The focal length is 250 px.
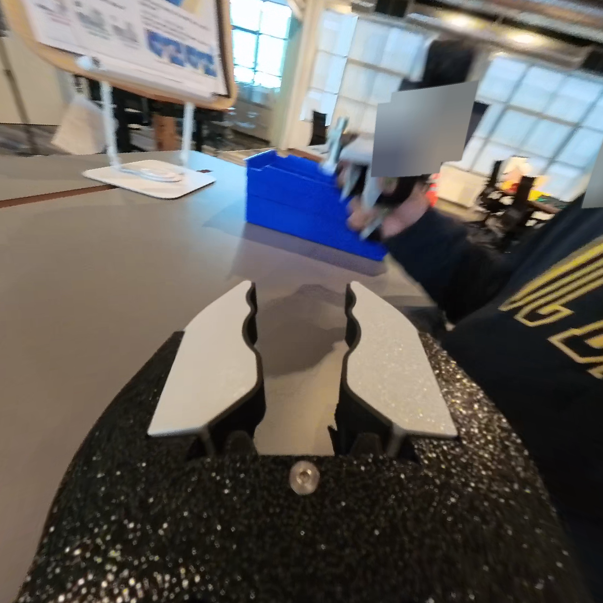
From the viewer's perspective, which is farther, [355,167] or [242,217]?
[242,217]

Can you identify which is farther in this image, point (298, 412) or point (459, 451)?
point (298, 412)

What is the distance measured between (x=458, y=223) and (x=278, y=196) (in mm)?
271

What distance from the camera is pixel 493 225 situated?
404.5 cm

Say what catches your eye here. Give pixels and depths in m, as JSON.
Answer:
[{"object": "grey table", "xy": [98, 277], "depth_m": 0.257}]

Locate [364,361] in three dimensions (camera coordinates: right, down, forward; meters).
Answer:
(0.020, 0.019, 0.081)

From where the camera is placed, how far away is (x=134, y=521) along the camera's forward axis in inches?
1.72

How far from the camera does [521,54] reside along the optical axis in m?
4.403

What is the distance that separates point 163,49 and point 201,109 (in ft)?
8.645

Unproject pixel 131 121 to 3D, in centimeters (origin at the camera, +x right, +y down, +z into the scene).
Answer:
(-165.5, -175.3, 246.6)

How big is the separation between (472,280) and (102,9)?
2.092ft

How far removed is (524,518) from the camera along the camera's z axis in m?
0.048

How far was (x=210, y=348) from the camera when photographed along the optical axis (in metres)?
0.085

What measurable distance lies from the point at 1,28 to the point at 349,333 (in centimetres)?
335.7

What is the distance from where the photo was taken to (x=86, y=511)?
4.8cm

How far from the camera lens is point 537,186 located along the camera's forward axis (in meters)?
3.758

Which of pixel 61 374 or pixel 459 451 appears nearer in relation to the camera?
pixel 459 451

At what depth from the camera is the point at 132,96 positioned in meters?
2.155
